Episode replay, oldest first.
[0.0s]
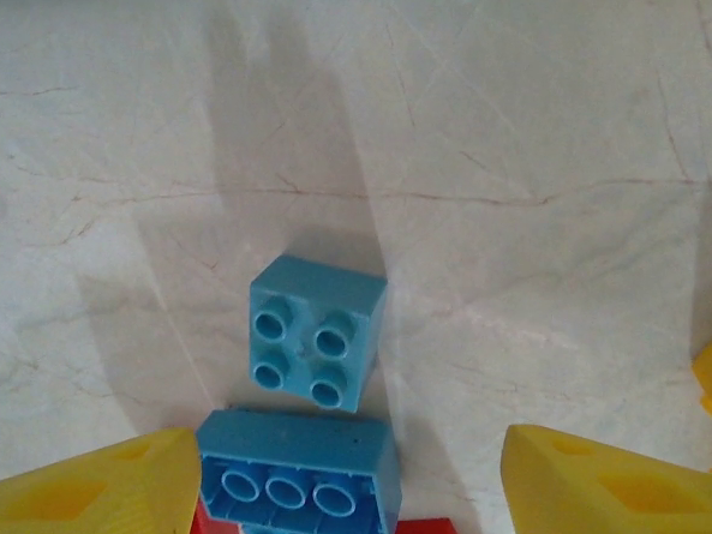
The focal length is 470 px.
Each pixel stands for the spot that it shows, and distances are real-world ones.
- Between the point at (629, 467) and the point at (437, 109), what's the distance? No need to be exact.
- 8 cm
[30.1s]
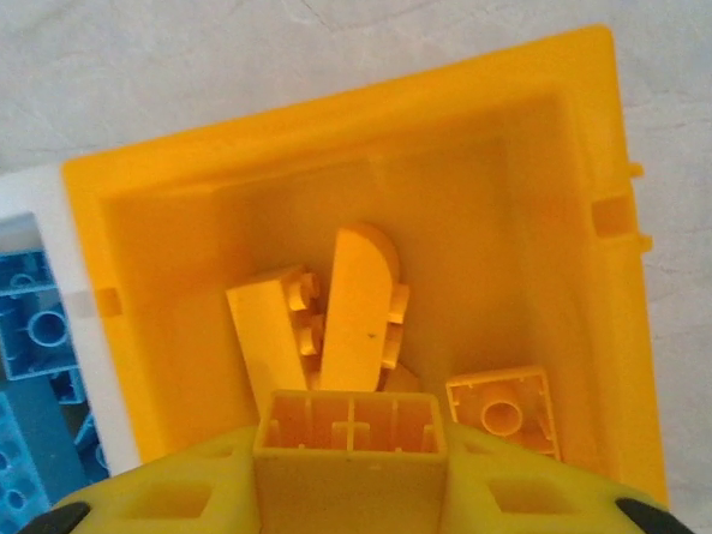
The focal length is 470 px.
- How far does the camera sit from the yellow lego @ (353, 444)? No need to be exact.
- 8 cm
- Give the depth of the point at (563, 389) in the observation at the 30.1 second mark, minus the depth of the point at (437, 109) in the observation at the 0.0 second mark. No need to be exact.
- 3 cm
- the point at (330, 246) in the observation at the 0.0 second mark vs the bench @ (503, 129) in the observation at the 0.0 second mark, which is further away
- the point at (330, 246) in the observation at the 0.0 second mark
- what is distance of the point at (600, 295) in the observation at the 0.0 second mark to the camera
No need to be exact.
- 11 cm
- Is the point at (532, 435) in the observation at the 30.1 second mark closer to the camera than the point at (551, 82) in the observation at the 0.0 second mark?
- no
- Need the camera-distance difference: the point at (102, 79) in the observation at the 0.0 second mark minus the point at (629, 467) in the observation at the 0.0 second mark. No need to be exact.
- 5 cm
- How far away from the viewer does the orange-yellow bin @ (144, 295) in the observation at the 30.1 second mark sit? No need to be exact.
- 12 cm
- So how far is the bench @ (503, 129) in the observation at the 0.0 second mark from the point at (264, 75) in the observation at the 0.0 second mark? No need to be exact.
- 6 cm
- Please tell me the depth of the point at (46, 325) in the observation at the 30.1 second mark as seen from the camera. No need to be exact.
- 16 cm
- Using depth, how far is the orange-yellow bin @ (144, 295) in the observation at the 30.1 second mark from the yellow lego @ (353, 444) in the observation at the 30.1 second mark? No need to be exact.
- 7 cm
